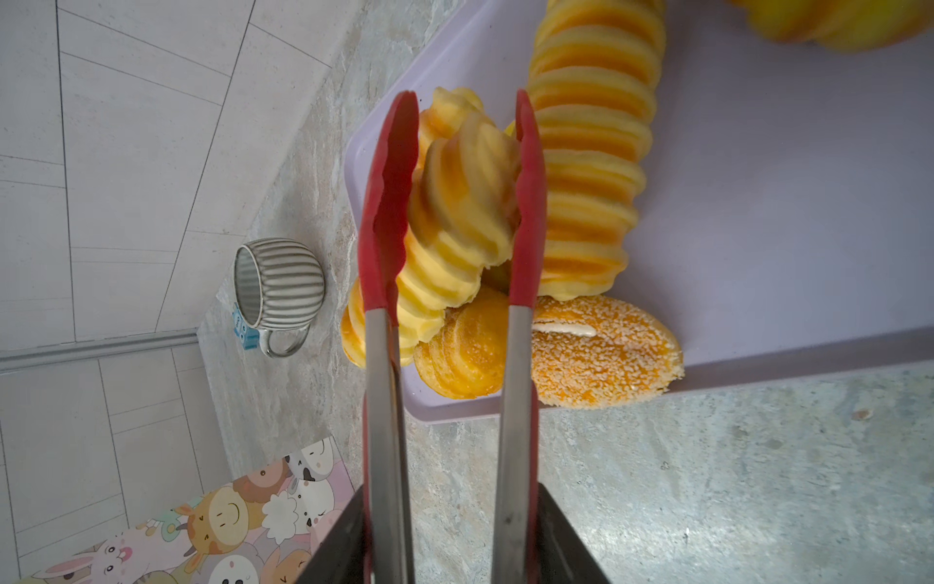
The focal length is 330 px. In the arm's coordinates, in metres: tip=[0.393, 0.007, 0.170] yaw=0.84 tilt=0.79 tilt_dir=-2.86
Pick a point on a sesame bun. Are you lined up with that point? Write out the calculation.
Sesame bun: pixel (601, 348)
Going straight down, the gripper lands at: (571, 405)
Error right in the picture ≈ 0.014 m
Error up in the picture ≈ 0.029 m
Picture right, in the arm's axes = (cos(yaw), sin(yaw)) = (cos(0.84), sin(0.84)) = (0.667, 0.745)
Picture up, in the arm's axes = (-sin(yaw), cos(yaw)) = (-0.745, 0.667)
Move = error right · picture right + error up · picture up = 0.014 · (0.667, 0.745) + 0.029 · (-0.745, 0.667) = (-0.012, 0.030) m
Target = tip + move = (0.393, 0.007) + (-0.012, 0.030) = (0.381, 0.037) m
Distance to move = √((-0.012)² + 0.030²) = 0.032 m
Lined up (within 0.02 m)? 0.032 ≥ 0.02, so no
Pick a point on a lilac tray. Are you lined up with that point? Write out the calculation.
Lilac tray: pixel (783, 202)
Going straight down, the gripper lands at: (571, 405)
Error right in the picture ≈ 0.078 m
Error up in the picture ≈ 0.093 m
Picture right, in the arm's axes = (cos(yaw), sin(yaw)) = (cos(0.84), sin(0.84)) = (0.667, 0.745)
Picture up, in the arm's axes = (-sin(yaw), cos(yaw)) = (-0.745, 0.667)
Move = error right · picture right + error up · picture up = 0.078 · (0.667, 0.745) + 0.093 · (-0.745, 0.667) = (-0.017, 0.120) m
Target = tip + move = (0.393, 0.007) + (-0.017, 0.120) = (0.376, 0.127) m
Distance to move = √((-0.017)² + 0.120²) = 0.121 m
Lined up (within 0.02 m)? 0.121 ≥ 0.02, so no
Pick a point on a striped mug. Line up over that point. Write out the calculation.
Striped mug: pixel (278, 282)
Going straight down, the gripper lands at: (571, 405)
Error right in the picture ≈ -0.302 m
Error up in the picture ≈ 0.063 m
Picture right, in the arm's axes = (cos(yaw), sin(yaw)) = (cos(0.84), sin(0.84)) = (0.667, 0.745)
Picture up, in the arm's axes = (-sin(yaw), cos(yaw)) = (-0.745, 0.667)
Move = error right · picture right + error up · picture up = -0.302 · (0.667, 0.745) + 0.063 · (-0.745, 0.667) = (-0.248, -0.183) m
Target = tip + move = (0.393, 0.007) + (-0.248, -0.183) = (0.145, -0.176) m
Distance to move = √((-0.248)² + (-0.183)²) = 0.308 m
Already lined up (within 0.02 m)? 0.308 ≥ 0.02, so no
